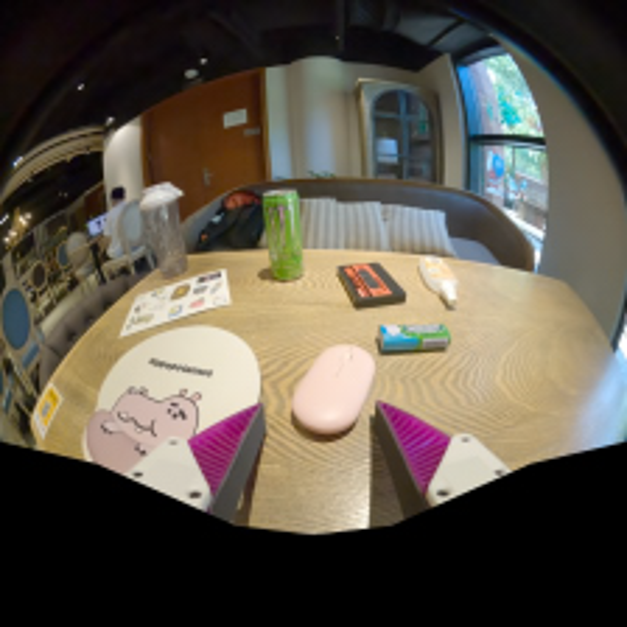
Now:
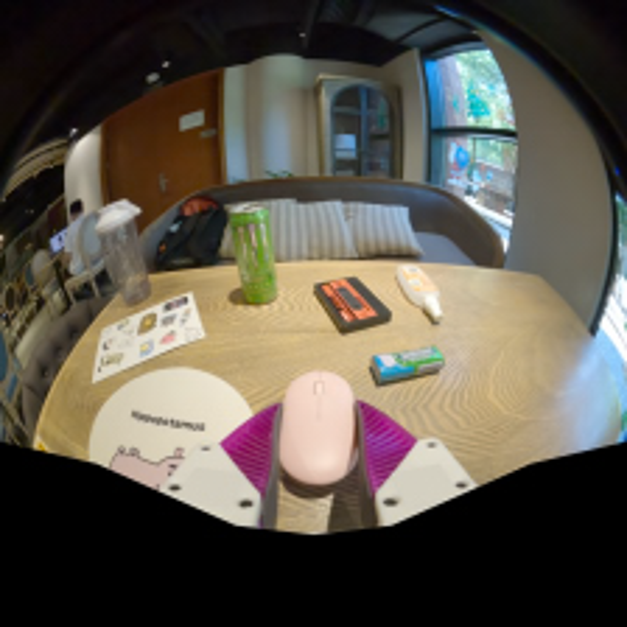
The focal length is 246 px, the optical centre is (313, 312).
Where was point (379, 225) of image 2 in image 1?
[415, 227]
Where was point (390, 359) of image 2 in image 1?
[395, 329]
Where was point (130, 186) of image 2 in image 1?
[173, 178]
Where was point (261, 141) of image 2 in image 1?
[305, 142]
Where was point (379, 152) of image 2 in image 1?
[420, 158]
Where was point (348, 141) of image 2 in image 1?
[390, 146]
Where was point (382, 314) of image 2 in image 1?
[396, 294]
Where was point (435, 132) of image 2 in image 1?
[472, 140]
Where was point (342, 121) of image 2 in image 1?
[384, 126]
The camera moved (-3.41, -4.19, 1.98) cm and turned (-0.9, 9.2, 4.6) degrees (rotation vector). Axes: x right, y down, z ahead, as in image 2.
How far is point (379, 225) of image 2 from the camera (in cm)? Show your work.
Match in image 1: (415, 227)
Lens distortion: too large to triangulate
Estimated depth ~ 110.6 cm
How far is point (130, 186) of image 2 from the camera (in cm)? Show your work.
Match in image 1: (173, 178)
Lens distortion: too large to triangulate
Estimated depth ~ 216.8 cm
